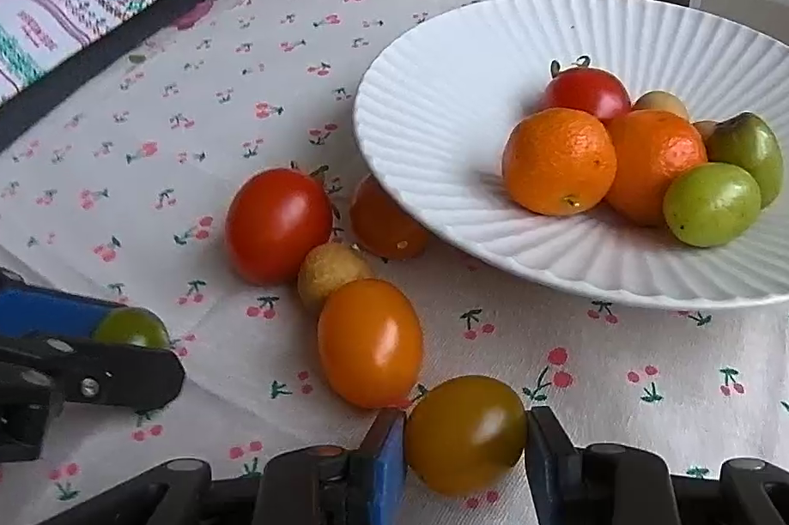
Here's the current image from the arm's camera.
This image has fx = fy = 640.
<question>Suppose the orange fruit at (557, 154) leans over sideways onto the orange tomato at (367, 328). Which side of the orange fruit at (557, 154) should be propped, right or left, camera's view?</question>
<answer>left</answer>
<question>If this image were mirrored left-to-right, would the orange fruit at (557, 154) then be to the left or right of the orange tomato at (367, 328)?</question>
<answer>left</answer>
